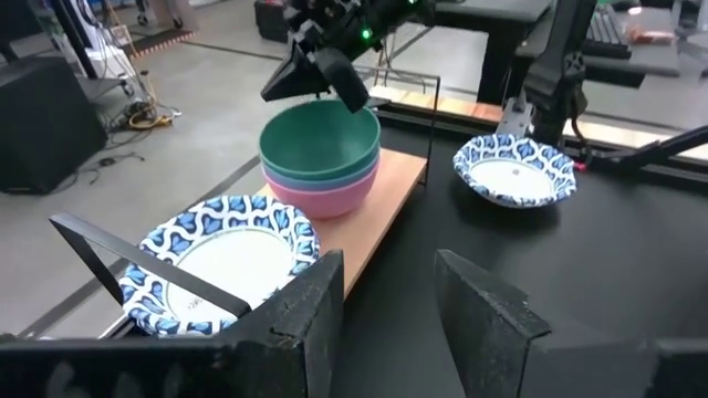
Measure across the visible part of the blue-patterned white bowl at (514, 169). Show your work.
Actual size ≈ 17.9 cm
Edge pixels: (456, 171), (573, 171)
Size in pixels = 573 - 456 = 117 px
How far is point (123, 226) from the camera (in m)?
1.772
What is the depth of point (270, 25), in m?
4.025
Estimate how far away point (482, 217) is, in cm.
53.4
